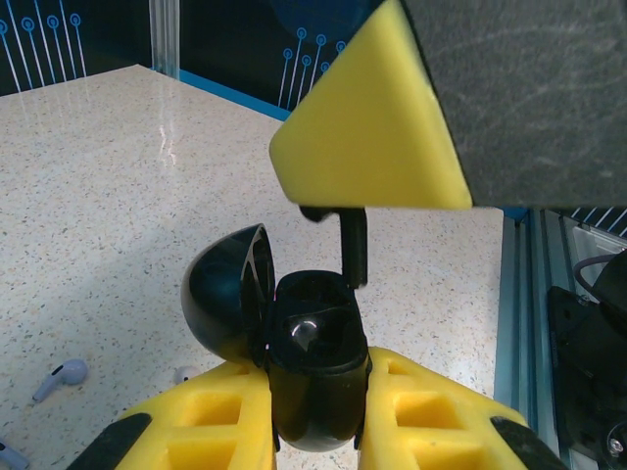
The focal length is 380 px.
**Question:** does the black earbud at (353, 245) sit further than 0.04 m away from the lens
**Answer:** yes

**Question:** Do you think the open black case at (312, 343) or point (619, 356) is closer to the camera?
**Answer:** the open black case at (312, 343)

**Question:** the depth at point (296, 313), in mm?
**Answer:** 82 mm

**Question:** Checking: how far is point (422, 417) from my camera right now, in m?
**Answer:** 0.068 m

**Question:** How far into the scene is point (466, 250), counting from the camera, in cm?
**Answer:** 47.9 cm

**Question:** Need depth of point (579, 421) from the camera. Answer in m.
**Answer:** 0.313 m

